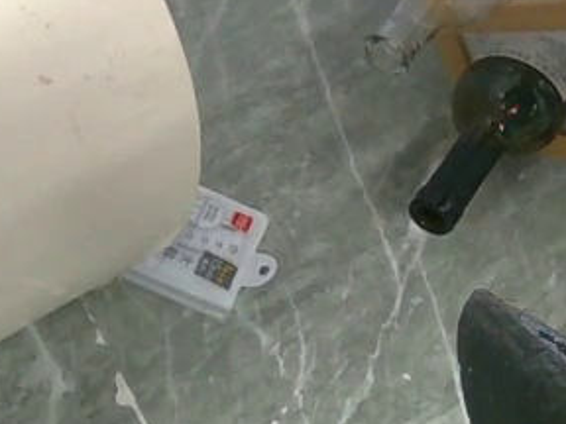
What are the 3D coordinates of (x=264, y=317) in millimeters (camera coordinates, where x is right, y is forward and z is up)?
(-13, 544, -67)

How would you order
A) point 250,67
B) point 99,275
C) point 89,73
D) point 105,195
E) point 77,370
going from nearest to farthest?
point 89,73
point 105,195
point 99,275
point 77,370
point 250,67

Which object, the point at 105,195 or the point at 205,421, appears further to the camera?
the point at 205,421

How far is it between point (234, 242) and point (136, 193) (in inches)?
7.70

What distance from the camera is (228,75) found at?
626 mm

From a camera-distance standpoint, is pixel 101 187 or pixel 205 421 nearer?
pixel 101 187

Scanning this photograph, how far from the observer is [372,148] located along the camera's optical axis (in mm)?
625

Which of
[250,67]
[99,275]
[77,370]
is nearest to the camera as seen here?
[99,275]

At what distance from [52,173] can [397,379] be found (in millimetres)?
296

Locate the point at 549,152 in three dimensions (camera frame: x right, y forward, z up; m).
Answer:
(0.183, 0.591, 0.041)

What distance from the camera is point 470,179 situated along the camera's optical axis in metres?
0.522

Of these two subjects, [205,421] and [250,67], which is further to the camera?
[250,67]

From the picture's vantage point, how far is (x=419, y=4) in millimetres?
500

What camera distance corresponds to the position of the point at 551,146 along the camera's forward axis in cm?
58.6

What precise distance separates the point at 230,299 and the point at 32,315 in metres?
0.173

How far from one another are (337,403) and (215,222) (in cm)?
14.0

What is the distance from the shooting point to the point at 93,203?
351 mm

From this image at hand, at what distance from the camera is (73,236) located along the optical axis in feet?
1.169

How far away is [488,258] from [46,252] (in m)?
0.350

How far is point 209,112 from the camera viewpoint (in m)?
0.607

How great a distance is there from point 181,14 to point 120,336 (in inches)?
10.25

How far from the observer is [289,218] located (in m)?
0.581

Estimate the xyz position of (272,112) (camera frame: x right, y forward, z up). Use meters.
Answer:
(-0.009, 0.619, 0.072)
